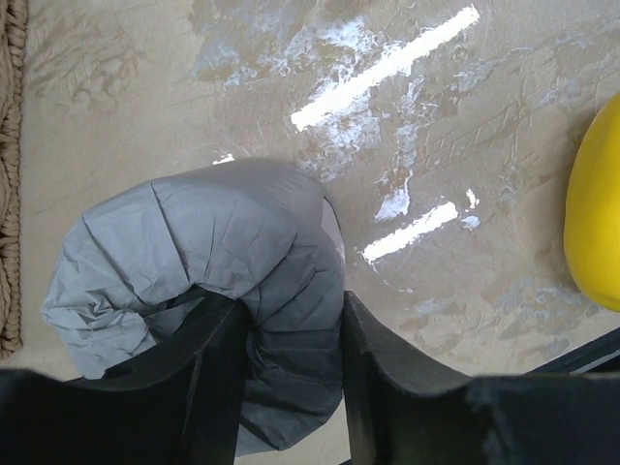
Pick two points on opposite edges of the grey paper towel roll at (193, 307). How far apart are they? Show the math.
Actual size ≈ 9.6 cm
Opposite edges: (43, 305), (341, 309)
Size in the image = √((341 − 43)² + (309 − 305)²) = 298 px
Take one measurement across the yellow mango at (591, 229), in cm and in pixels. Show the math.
Actual size ≈ 9.4 cm
Opposite edges: (591, 123), (591, 299)
Size in the image = 299 − 123 = 176 px
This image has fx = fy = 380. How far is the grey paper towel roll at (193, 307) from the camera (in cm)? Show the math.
Depth = focal length × actual size ÷ size in the image = 380 × 9.6 ÷ 298 = 12.2 cm
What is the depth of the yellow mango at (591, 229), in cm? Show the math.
Depth = focal length × actual size ÷ size in the image = 380 × 9.4 ÷ 176 = 20.3 cm
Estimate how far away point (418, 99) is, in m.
0.22
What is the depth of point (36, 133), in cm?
23.0
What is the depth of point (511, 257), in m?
0.23
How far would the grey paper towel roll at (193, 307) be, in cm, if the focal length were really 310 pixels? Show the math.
Depth = focal length × actual size ÷ size in the image = 310 × 9.6 ÷ 298 = 10.0 cm
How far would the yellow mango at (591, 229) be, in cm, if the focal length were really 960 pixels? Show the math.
Depth = focal length × actual size ÷ size in the image = 960 × 9.4 ÷ 176 = 51.3 cm
